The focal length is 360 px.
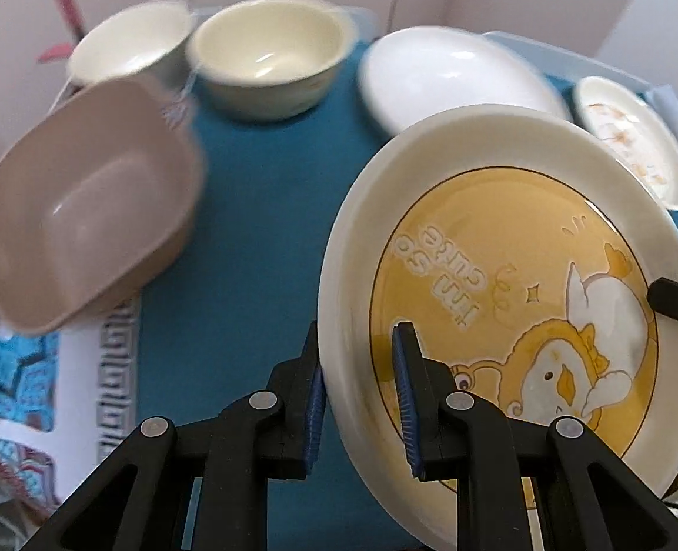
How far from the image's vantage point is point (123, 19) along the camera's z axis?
0.234 metres

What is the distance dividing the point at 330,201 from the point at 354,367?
16.8 cm

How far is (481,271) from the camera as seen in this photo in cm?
15.0

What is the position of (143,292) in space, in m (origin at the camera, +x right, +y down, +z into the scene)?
(-0.132, 0.013, 0.216)

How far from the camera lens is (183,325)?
213 mm

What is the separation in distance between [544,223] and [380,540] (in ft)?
0.681

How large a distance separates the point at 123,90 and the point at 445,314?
10.35 inches

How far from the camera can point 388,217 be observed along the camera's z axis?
0.142 m

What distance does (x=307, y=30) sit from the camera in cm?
26.1

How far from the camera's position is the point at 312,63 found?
0.274m

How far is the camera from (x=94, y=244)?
0.728 feet

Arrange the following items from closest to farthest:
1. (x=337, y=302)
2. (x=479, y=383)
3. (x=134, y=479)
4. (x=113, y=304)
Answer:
1. (x=134, y=479)
2. (x=337, y=302)
3. (x=479, y=383)
4. (x=113, y=304)

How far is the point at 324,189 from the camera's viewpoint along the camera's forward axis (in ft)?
0.847

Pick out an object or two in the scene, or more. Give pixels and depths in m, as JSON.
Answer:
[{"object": "brown square bowl", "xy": [87, 204], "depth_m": 0.229}, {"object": "blue cloth", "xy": [258, 234], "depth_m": 0.241}, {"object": "yellow cartoon duck", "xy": [551, 363], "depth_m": 0.141}, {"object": "cream bowl", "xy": [270, 52], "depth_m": 0.278}, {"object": "white bowl", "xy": [129, 40], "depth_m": 0.245}]

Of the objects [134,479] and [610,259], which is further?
[610,259]

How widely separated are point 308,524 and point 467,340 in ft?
0.487

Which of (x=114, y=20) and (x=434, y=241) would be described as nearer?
(x=434, y=241)

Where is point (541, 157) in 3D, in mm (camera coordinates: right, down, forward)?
(104, -59, 156)
